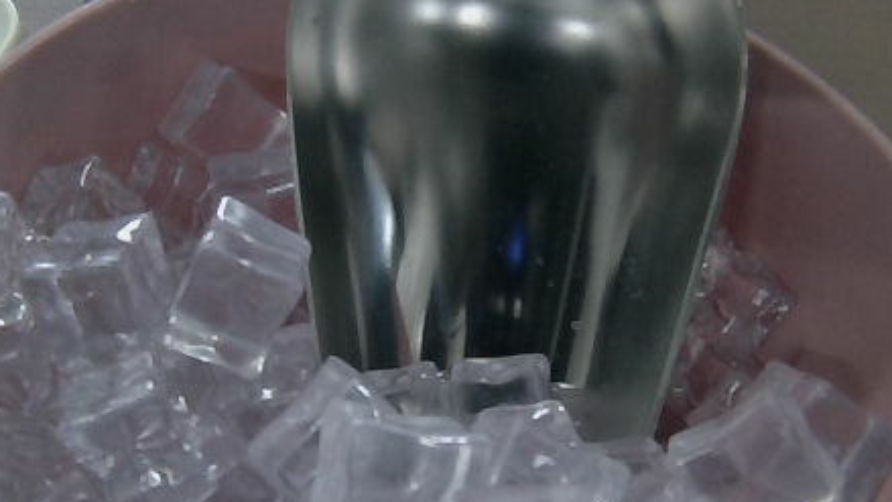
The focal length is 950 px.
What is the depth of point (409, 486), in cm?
12.9
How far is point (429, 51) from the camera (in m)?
0.169
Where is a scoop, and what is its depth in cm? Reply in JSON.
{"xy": [458, 47], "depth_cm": 16.8}
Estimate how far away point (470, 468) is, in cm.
13.0
